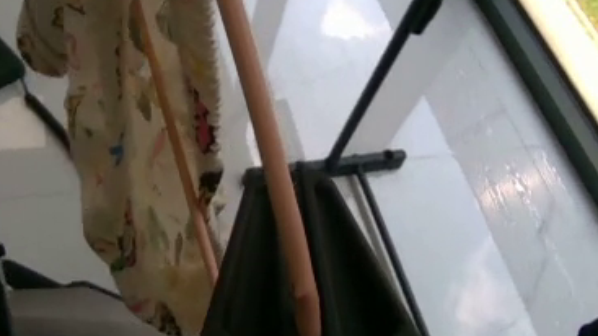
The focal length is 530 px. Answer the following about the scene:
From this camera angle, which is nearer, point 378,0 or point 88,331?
point 88,331

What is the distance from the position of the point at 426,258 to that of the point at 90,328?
61.7cm

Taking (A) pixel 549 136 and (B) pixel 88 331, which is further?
(A) pixel 549 136

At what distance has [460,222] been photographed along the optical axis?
3.484ft

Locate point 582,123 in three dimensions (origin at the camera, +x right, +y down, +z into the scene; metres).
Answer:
(0.602, -0.094, 1.199)

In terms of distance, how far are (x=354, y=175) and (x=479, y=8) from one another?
0.608 m

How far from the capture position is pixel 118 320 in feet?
2.215

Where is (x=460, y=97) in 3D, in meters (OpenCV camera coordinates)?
(0.353, -0.156, 1.223)

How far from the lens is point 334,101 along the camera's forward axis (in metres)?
1.148

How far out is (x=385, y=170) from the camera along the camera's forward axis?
109.0 centimetres

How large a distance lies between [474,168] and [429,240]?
20.5 centimetres

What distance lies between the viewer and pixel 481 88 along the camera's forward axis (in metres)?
1.248

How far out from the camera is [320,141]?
3.594 feet

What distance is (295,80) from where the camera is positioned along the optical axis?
1.156 m

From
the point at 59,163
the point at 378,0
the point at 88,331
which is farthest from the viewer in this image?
the point at 378,0

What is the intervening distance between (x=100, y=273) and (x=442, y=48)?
0.915m

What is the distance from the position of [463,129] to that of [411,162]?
0.156m

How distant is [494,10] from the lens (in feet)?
4.418

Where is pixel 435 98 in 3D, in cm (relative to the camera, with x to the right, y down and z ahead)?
(29.6, -15.1, 120.7)

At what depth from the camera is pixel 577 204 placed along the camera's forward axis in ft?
3.715

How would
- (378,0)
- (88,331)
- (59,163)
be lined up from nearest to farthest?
(88,331) < (59,163) < (378,0)

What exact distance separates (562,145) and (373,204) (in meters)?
0.465
